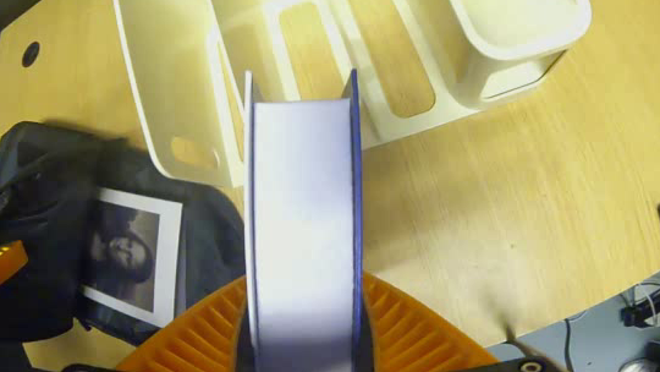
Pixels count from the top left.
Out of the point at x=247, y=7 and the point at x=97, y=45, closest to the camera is the point at x=247, y=7.
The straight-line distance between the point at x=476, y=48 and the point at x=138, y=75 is 25 cm.
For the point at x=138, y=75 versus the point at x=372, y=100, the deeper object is the point at x=372, y=100.
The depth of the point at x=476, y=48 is 22 cm.
